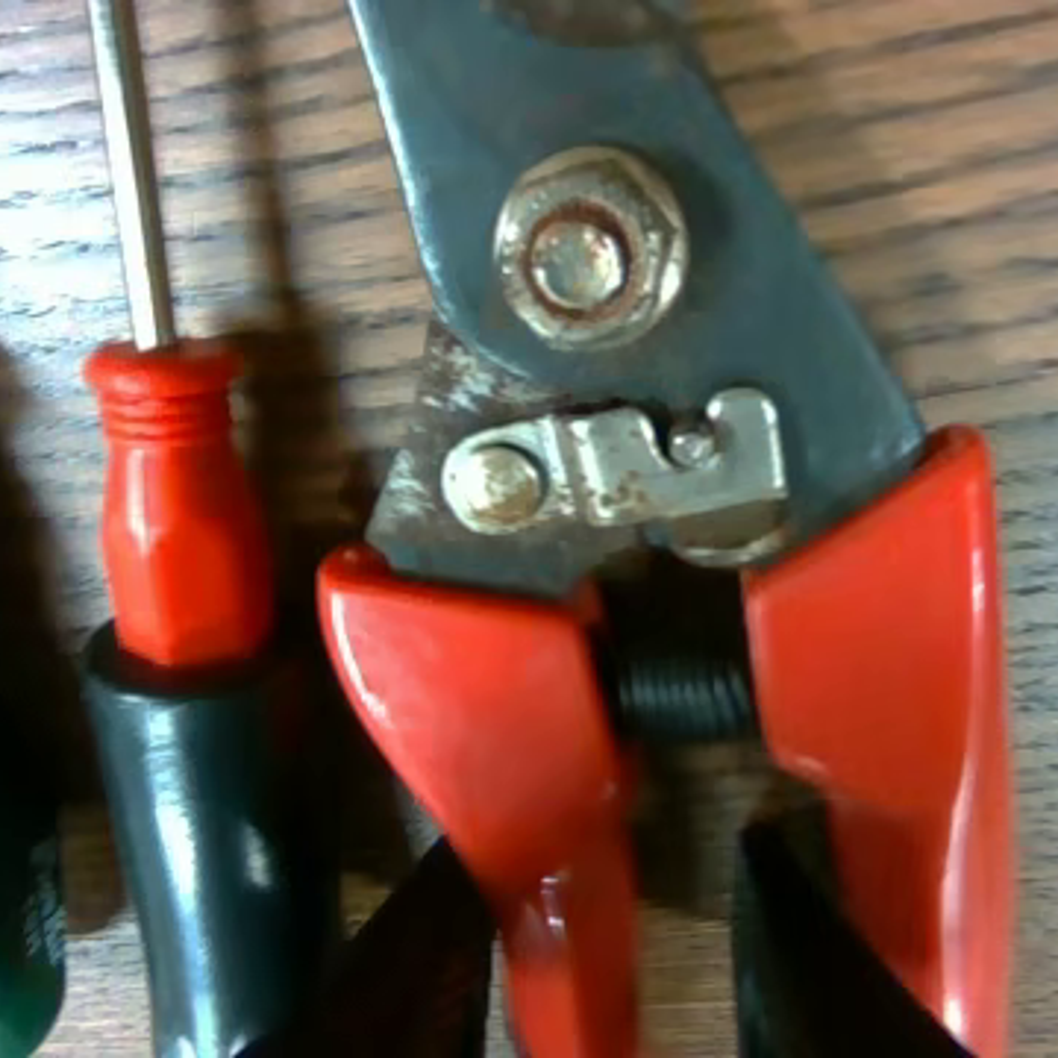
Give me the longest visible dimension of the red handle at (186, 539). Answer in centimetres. 2.4 cm
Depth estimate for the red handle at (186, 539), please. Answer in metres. 0.070 m
